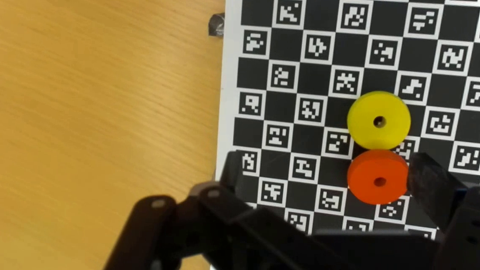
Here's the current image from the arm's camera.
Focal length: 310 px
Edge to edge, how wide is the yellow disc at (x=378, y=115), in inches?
About 1.4 in
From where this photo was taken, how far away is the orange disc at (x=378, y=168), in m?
About 0.184 m
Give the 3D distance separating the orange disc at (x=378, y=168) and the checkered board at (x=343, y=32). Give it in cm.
About 8.5 cm
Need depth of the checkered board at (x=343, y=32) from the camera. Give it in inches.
About 7.5 in
